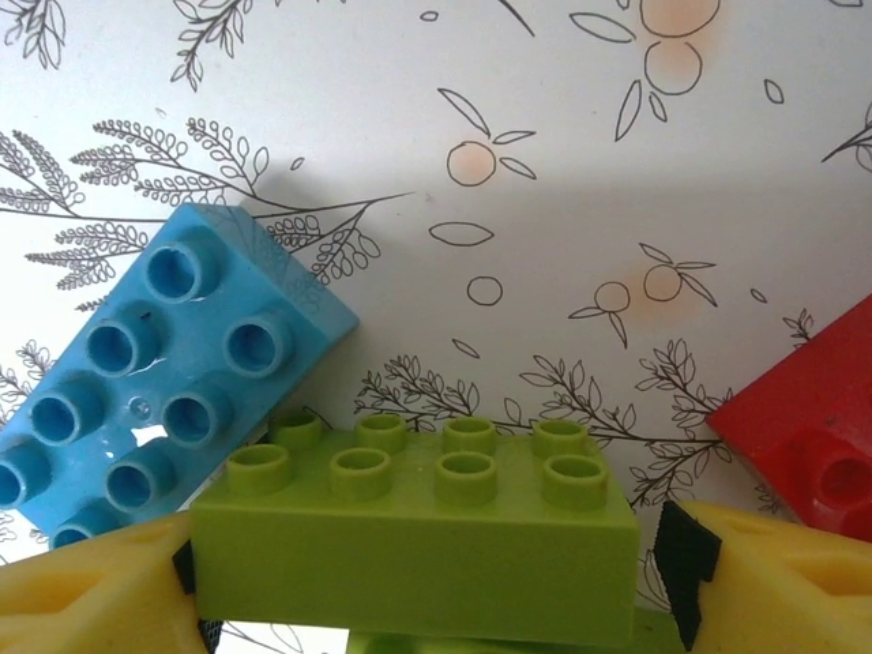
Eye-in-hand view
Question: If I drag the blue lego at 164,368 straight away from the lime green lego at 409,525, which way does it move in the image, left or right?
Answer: left

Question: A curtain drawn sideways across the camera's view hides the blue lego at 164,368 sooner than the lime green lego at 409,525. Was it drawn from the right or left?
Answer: left

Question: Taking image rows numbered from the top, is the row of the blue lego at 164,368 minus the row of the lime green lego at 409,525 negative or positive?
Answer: negative

